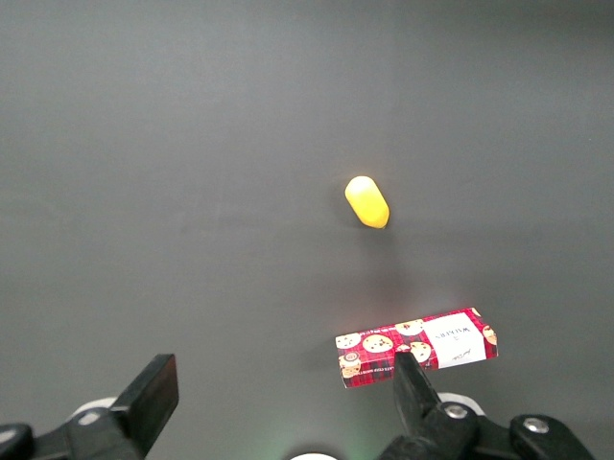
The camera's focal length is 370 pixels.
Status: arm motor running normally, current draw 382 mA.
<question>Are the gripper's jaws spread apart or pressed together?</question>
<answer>Spread apart</answer>
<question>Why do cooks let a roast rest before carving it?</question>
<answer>Resting helps the meat hold on to its juices when it's sliced.</answer>
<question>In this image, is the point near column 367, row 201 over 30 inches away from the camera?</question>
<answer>No</answer>
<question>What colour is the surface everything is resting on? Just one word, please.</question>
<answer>Grey</answer>
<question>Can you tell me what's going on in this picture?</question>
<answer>A smooth grey surface is mostly empty apart from a small rounded yellow object and a red and black checked box decorated with round tan faces and a white label. Two black gripper jaws reach in from the bottom edge, with the box close to the right one.</answer>
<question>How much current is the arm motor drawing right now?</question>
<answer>382 mA</answer>
